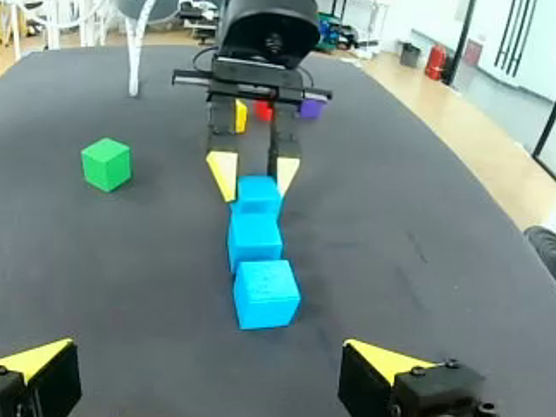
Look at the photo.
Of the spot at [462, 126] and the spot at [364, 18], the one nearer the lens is the spot at [462, 126].
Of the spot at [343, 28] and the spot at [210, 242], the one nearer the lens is the spot at [210, 242].
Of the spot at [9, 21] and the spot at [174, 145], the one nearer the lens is the spot at [174, 145].
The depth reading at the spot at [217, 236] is 0.3 m.
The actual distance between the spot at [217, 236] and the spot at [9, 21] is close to 4.5 m.
